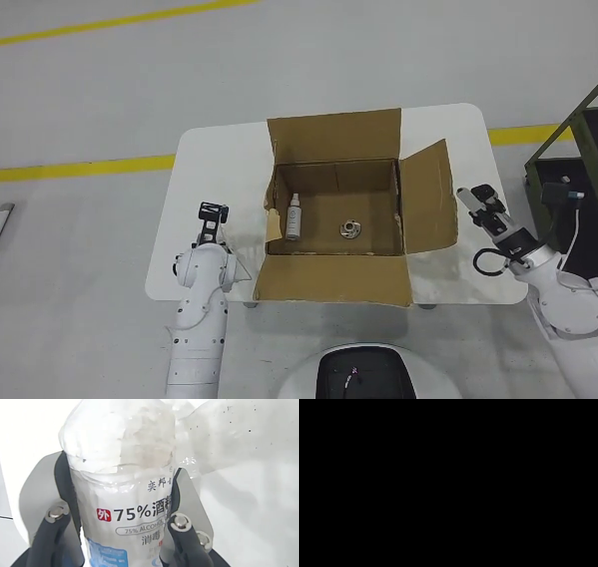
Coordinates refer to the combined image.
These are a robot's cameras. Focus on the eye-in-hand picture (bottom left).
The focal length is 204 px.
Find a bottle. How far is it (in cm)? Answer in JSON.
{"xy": [116, 438], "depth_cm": 8.8}
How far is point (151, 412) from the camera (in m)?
0.092
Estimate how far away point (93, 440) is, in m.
0.089
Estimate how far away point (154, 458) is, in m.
0.094
